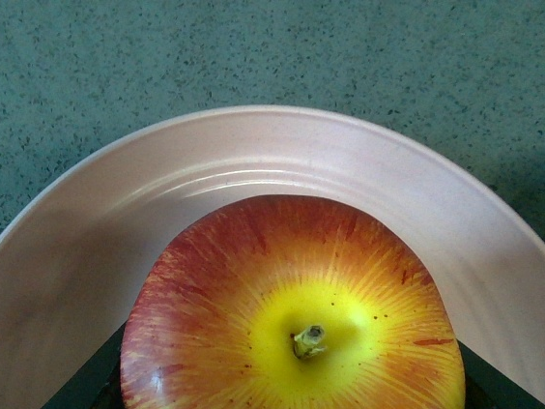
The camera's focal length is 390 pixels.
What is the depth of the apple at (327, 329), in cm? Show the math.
True span ≈ 6.0 cm
Endpoints: (126, 329), (451, 329)
Span in pixels = 451 - 126 = 325 px
Distance = focal length · true span / span in pixels = 390 · 6.0 / 325 = 7.2 cm
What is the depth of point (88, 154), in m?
0.17
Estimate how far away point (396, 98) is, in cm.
19.1
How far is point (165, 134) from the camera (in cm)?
14.3
